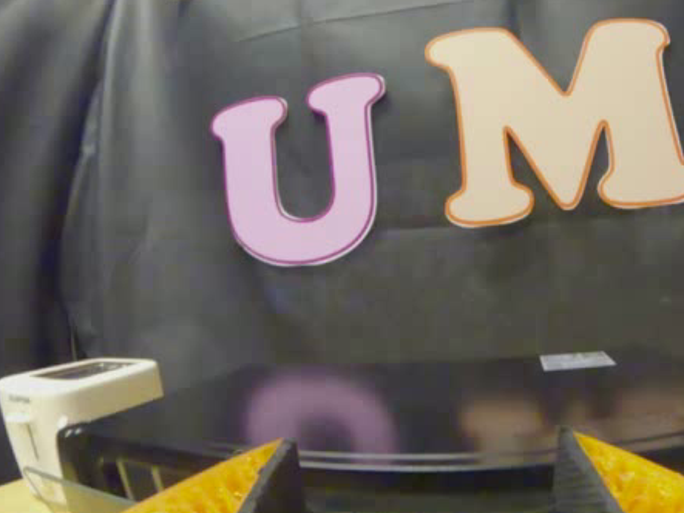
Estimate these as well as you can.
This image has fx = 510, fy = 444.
Query: How far is the point at <172, 329> from where the picture was taken? In centimetres, please.
Result: 79.7 cm
Query: Which has the larger depth value, the point at <535, 481> or the point at <409, 11>?
Result: The point at <409, 11>
Query: Looking at this photo, what's the depth of the point at <272, 10>? In centimetres, please.
Result: 76.4 cm
Query: depth from camera for the point at <442, 263>
In centimetres, please.
Result: 63.7 cm
Query: Depth to the point at <443, 118>, please. In centimetres, please.
Result: 64.2 cm
Query: From where this photo was taken, how far away is the point at <653, 82>? In centimetres, please.
Result: 54.2 cm
